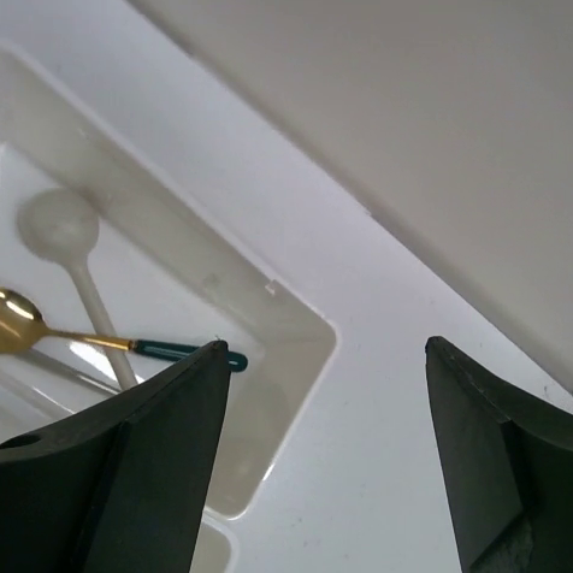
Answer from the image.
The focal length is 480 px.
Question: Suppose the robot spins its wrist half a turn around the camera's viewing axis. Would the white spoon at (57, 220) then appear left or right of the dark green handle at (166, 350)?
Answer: right

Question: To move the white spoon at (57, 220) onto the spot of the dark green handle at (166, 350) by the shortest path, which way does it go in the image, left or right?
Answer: right

